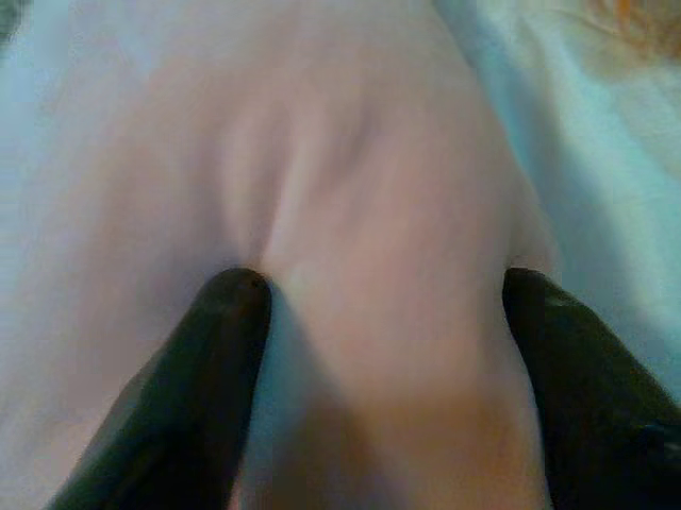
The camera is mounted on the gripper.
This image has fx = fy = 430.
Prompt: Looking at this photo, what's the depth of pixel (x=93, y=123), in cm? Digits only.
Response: 10.7

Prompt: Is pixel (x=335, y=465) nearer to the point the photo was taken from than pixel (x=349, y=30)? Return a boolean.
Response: true

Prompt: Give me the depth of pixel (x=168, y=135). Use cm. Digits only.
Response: 10.1

